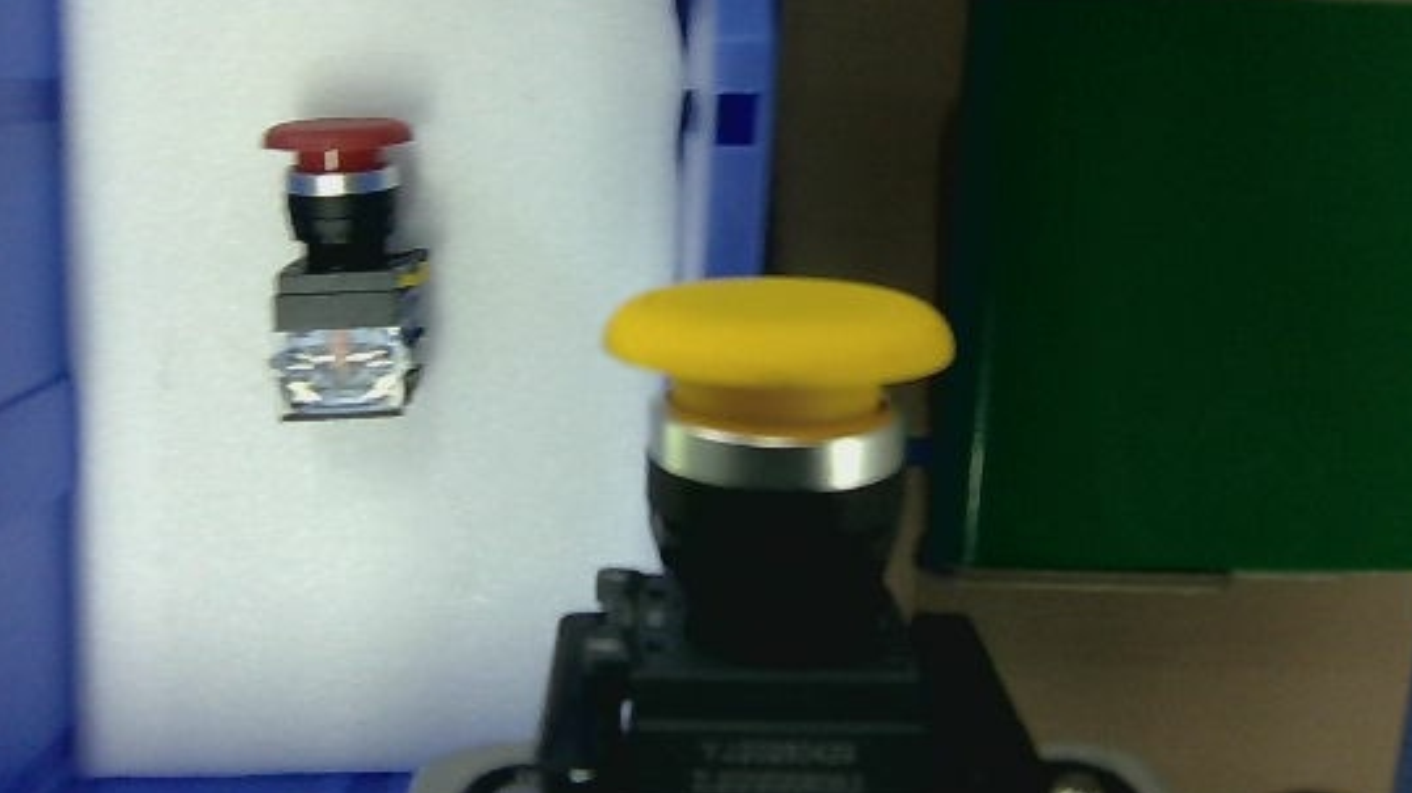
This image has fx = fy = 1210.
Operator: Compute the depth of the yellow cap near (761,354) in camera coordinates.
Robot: 14.4 cm
